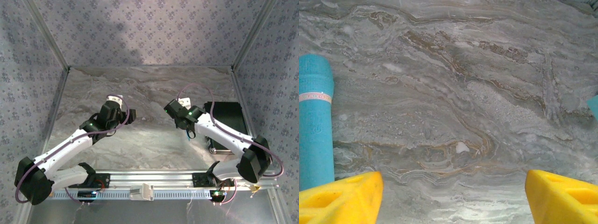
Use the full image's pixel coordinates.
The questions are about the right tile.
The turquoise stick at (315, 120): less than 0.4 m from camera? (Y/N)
Y
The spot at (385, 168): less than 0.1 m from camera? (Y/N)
N
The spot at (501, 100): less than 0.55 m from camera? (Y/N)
Y
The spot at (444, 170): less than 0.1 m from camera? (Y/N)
N
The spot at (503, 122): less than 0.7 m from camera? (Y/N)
Y
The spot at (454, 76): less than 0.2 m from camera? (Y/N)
N
